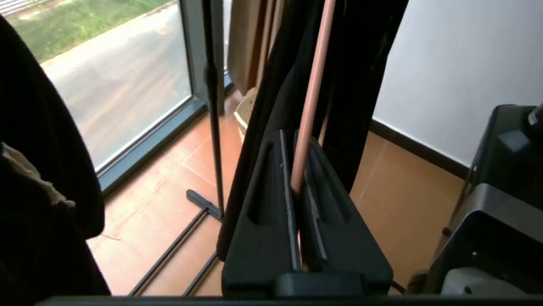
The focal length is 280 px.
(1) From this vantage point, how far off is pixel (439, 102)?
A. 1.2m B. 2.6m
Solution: A. 1.2m
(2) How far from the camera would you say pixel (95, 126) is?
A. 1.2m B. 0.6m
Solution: A. 1.2m
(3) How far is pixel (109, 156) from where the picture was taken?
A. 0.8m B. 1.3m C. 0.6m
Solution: B. 1.3m
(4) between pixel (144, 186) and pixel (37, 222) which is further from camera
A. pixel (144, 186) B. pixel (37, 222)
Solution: A. pixel (144, 186)
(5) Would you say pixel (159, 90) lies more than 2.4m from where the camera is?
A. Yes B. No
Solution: B. No
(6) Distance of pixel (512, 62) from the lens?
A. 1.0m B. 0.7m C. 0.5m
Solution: A. 1.0m
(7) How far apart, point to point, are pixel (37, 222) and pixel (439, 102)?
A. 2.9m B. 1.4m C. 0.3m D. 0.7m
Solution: B. 1.4m
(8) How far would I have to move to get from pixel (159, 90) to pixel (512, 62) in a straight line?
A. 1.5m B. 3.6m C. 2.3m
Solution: A. 1.5m
